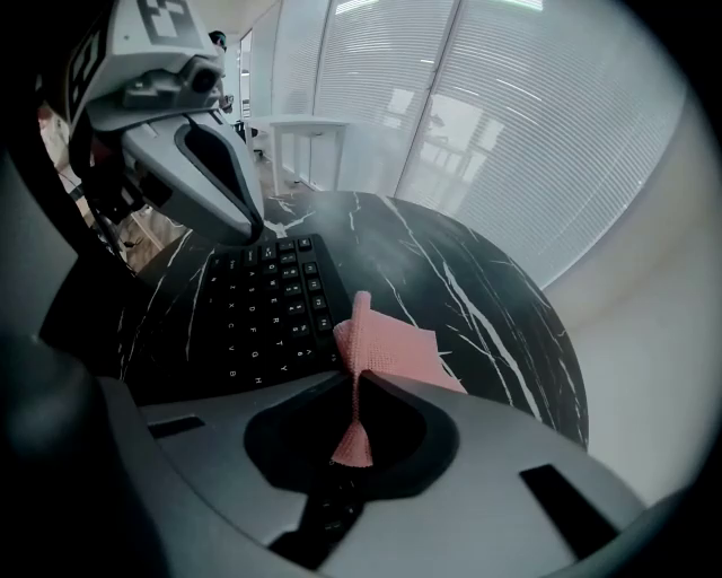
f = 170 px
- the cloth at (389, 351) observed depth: 123 mm
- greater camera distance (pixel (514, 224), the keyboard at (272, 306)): Pixel (514, 224)
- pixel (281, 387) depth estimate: 75 mm
